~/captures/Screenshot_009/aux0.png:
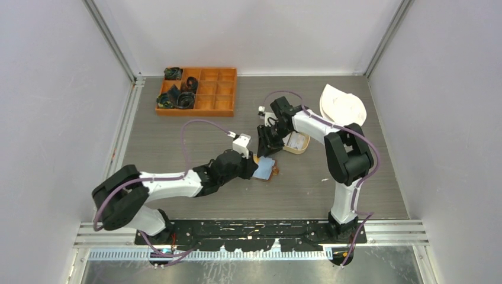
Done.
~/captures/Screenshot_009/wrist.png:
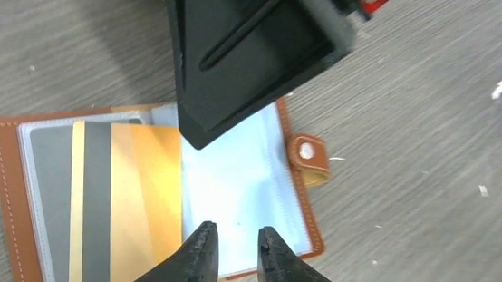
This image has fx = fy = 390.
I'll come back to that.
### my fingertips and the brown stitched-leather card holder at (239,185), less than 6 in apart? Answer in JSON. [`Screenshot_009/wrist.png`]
{"result": true}

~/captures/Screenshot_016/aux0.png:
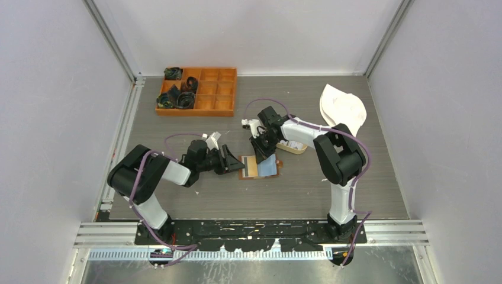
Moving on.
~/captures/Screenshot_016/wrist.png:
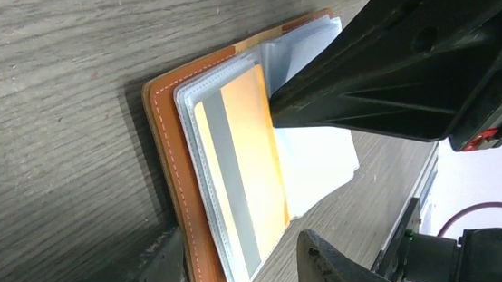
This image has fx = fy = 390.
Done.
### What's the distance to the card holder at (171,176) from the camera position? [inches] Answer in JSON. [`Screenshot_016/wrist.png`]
{"result_in": 5.4}

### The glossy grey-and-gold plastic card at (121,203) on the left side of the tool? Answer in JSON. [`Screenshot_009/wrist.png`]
{"result": true}

